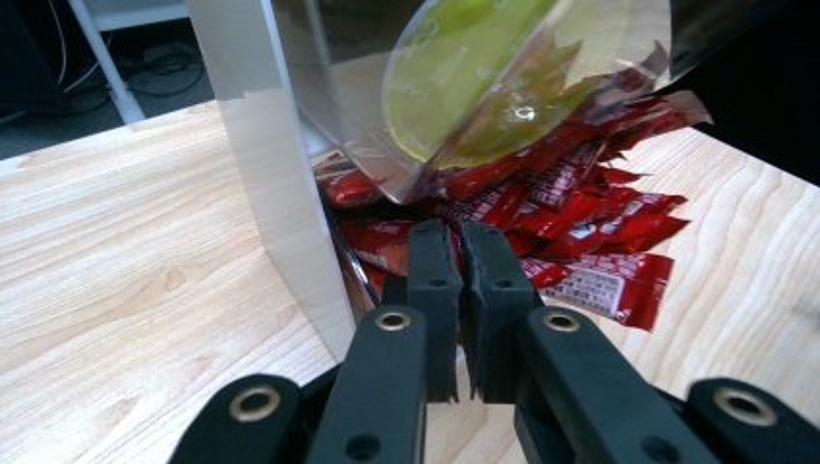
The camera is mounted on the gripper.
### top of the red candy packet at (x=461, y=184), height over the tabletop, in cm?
13.3cm

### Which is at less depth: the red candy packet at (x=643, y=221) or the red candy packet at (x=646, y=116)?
The red candy packet at (x=646, y=116)

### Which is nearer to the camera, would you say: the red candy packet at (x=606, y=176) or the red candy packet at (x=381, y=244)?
The red candy packet at (x=381, y=244)

